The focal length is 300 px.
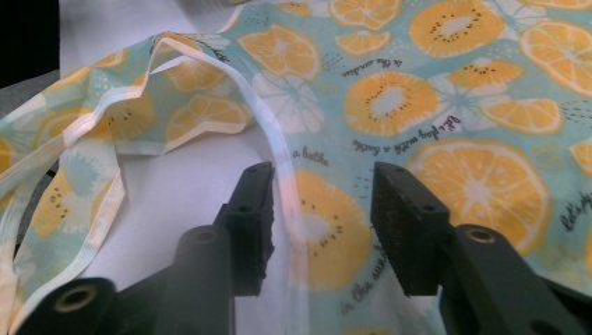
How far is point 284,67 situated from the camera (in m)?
0.168

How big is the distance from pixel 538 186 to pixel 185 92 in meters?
0.149

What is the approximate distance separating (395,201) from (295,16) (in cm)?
15.3

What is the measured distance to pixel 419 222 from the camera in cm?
6.9

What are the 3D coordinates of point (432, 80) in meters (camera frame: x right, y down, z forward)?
(0.065, -0.041, 0.144)

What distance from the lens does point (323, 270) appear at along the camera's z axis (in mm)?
93

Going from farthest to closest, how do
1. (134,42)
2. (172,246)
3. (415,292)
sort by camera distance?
(134,42) → (172,246) → (415,292)

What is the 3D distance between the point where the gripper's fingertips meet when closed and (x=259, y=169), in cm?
2.6

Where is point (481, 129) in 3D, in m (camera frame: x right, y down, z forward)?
(0.067, -0.014, 0.109)

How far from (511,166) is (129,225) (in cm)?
15.7

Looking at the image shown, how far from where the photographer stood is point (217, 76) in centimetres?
15.0

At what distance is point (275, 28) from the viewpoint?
7.26 inches

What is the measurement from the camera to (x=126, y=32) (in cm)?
24.3

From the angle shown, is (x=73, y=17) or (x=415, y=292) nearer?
(x=415, y=292)

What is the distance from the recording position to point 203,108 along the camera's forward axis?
0.160 meters

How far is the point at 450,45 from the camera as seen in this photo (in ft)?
0.514

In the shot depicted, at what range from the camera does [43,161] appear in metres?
0.153

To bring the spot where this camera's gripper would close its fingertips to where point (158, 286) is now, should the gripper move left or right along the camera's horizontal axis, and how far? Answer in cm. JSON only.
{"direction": "left", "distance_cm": 3.5}

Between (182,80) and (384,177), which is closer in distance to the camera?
(384,177)

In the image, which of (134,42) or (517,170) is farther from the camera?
(134,42)

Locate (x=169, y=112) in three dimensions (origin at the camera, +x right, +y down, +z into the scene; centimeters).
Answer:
(-6.5, -2.8, 15.7)

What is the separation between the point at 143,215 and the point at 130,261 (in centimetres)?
2.3

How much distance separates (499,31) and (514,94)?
55mm

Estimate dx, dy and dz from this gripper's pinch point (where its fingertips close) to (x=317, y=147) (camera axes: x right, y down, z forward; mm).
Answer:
(0, -15, 15)

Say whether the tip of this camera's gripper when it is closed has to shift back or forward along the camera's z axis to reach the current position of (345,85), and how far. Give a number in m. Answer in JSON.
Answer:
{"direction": "forward", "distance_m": 0.049}

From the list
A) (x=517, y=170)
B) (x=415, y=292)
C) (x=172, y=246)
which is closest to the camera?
(x=415, y=292)

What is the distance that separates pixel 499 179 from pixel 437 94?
0.053 meters
